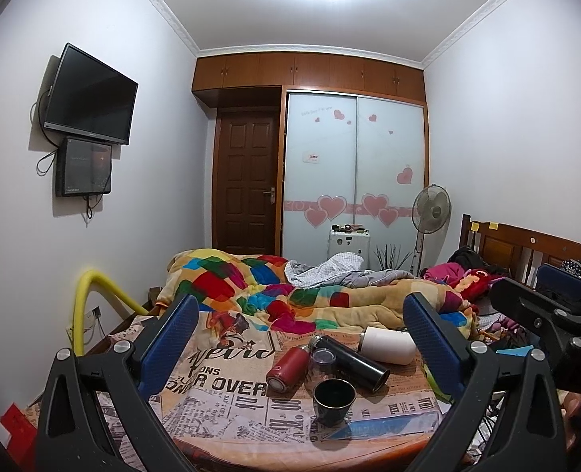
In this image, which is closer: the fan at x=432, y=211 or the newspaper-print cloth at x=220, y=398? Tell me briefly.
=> The newspaper-print cloth is in front.
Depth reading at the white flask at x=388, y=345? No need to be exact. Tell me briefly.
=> I'd estimate 50 centimeters.
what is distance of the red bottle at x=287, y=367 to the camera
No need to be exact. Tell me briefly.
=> That's 46 centimeters.
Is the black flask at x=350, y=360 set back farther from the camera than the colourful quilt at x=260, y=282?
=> No.
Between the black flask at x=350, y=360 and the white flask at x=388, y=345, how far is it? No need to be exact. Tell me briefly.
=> Best guess: 10 centimeters.
